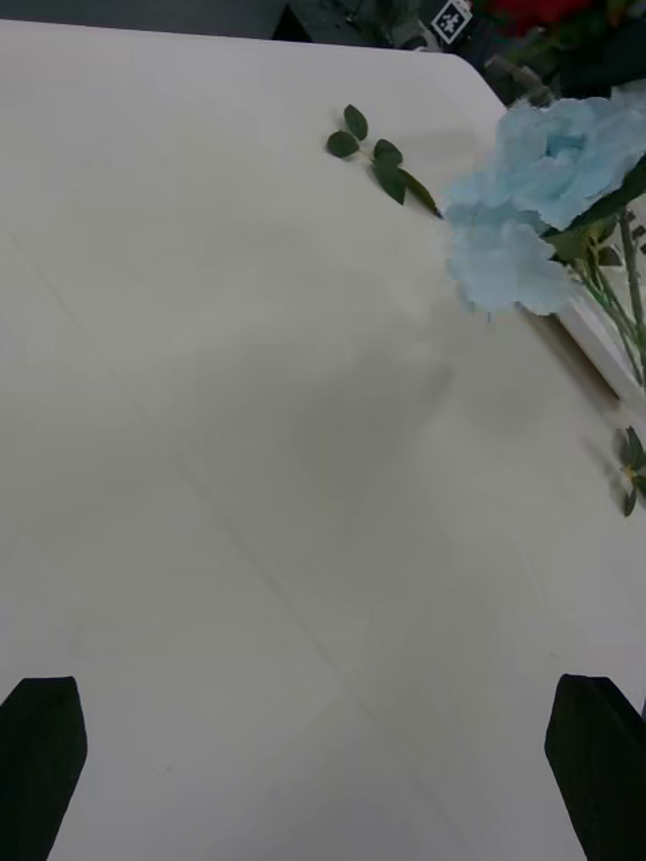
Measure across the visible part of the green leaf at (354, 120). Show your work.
Actual span ≈ 3.3 cm
Edge pixels: (345, 111), (367, 133)
Apparent span = √((367 − 345)² + (133 − 111)²) = 31 px
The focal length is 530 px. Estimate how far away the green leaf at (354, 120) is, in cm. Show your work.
Depth = focal length × actual span / apparent span = 530 × 3.3 / 31 = 56.4 cm
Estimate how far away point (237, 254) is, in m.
0.41
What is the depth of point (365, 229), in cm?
51.4
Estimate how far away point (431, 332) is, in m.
0.50
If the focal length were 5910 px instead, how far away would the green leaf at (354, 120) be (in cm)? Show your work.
Depth = focal length × actual span / apparent span = 5910 × 3.3 / 31 = 629.1 cm
